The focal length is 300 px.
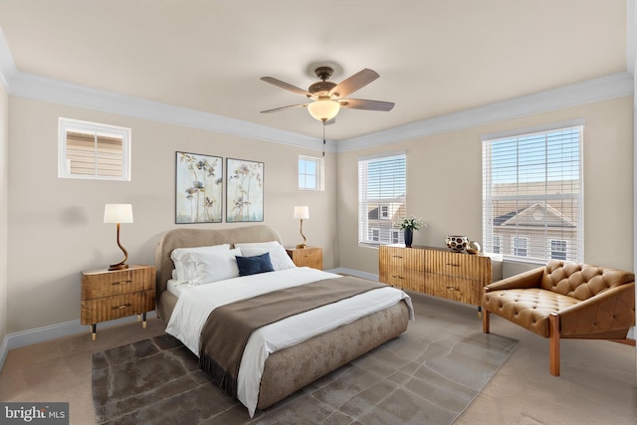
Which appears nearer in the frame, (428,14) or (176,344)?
(428,14)

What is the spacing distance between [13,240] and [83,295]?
34.9 inches

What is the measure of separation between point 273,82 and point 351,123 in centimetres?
270

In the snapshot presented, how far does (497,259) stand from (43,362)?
16.8 feet

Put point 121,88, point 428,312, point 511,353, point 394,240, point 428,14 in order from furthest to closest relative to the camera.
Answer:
1. point 394,240
2. point 428,312
3. point 121,88
4. point 511,353
5. point 428,14

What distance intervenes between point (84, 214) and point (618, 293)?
5.44m

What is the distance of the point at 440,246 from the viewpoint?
4.71 meters

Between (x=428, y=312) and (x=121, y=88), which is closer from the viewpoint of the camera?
(x=121, y=88)

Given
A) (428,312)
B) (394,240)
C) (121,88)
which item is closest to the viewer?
(121,88)

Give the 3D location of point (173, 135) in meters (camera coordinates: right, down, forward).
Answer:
(-2.00, -1.06, 4.13)

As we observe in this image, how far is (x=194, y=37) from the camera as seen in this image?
8.00ft

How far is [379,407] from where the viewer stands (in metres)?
2.15

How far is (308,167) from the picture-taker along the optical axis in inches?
233

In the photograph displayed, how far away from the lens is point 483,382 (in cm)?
244

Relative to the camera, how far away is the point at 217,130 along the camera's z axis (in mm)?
4551

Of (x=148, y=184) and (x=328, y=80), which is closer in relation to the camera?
(x=328, y=80)

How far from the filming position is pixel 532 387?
2375 mm

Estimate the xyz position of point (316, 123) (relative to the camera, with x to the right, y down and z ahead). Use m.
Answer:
(-0.04, -1.44, 4.87)

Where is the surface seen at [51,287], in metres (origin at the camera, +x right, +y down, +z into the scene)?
(-2.95, 0.83, 3.30)

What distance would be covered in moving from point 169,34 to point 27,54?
1.46 meters

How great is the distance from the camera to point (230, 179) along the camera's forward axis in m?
4.68

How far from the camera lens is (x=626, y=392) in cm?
229

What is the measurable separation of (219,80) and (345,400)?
327cm
